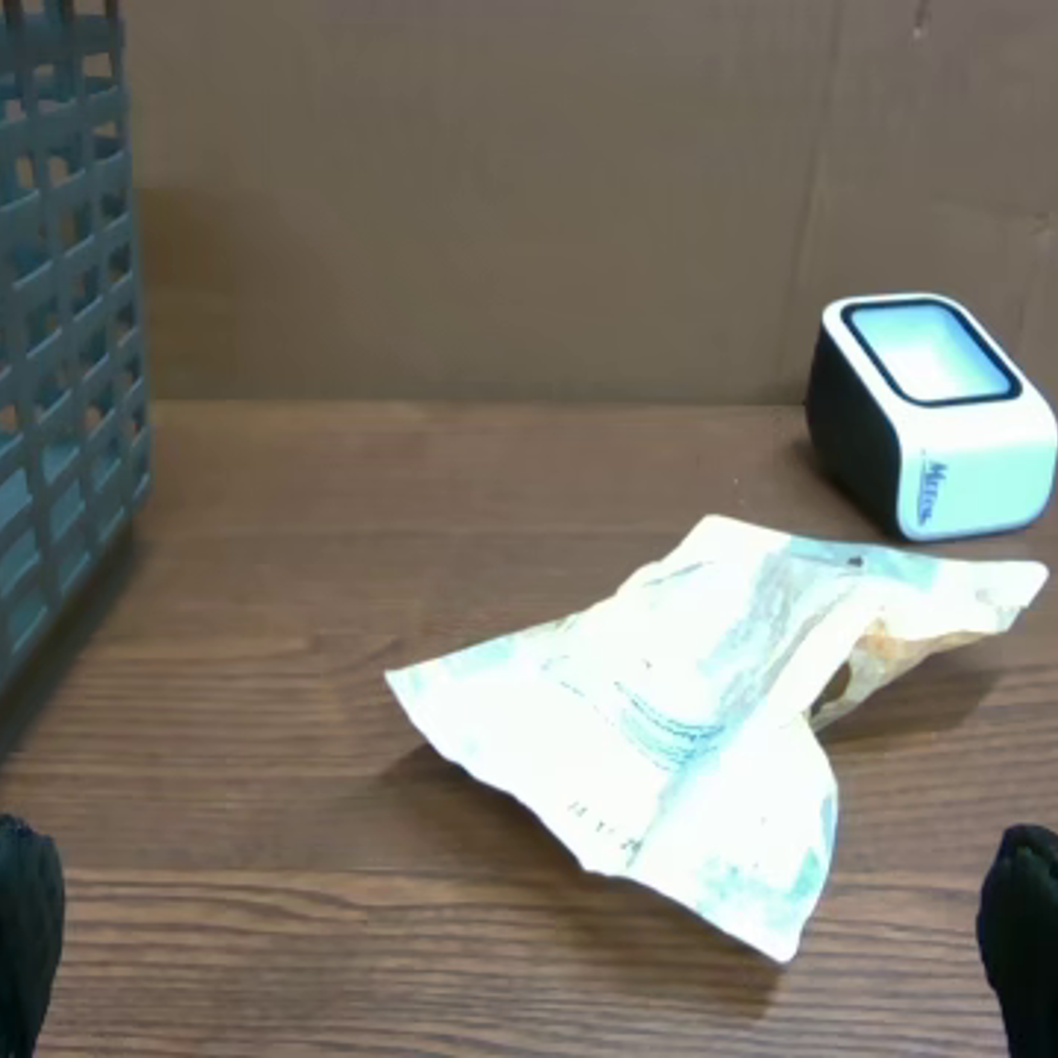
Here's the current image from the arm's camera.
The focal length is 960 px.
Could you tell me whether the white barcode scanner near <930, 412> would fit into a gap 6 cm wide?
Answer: No
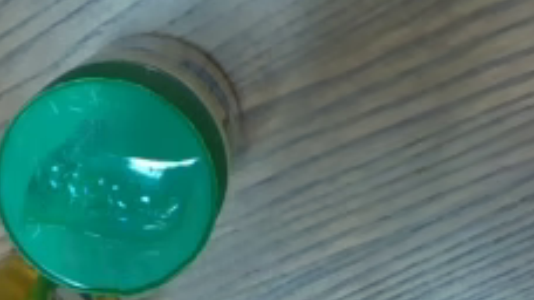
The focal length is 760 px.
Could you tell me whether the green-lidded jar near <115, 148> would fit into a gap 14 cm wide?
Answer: Yes
